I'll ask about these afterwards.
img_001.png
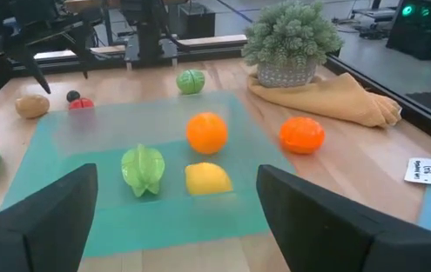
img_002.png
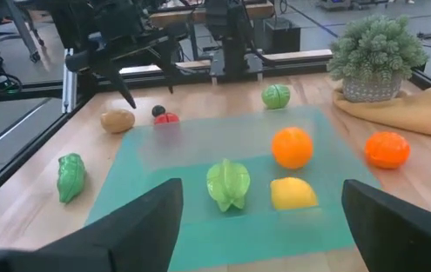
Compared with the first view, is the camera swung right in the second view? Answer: no
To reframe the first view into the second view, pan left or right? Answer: left
